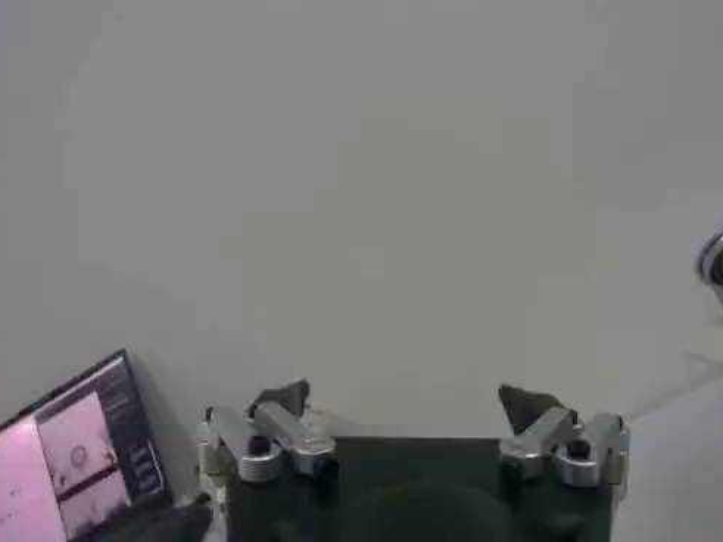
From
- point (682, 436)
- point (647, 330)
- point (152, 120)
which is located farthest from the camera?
point (152, 120)

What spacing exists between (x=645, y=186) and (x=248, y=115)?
0.539 m

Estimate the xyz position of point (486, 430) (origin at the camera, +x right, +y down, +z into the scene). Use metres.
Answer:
(0.181, 0.231, 0.693)

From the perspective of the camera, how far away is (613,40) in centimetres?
57.7

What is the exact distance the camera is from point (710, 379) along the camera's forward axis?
24.03 inches

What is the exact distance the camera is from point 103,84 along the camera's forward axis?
0.726m

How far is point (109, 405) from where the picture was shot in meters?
0.767

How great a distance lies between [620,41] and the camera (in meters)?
0.576

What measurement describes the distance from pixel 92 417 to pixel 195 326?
21.8 centimetres

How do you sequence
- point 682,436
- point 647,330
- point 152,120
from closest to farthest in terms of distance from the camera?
point 682,436, point 647,330, point 152,120

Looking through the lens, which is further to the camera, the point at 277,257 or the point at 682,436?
the point at 277,257

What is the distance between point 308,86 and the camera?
26.16 inches

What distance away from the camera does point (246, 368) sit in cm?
76.0

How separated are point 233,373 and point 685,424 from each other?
62.3 centimetres

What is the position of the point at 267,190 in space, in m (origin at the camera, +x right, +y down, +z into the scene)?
(-0.135, -0.115, 0.704)

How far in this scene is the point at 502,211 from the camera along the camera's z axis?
641 mm

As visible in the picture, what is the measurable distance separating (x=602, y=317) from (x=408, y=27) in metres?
0.459

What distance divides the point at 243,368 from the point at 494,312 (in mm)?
389

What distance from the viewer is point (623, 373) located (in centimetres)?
64.1

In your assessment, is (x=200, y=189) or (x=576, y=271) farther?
(x=200, y=189)

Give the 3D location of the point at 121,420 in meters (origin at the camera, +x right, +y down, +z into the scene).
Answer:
(-0.369, 0.230, 0.758)

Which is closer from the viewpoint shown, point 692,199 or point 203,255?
point 692,199

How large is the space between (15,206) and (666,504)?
0.979 meters
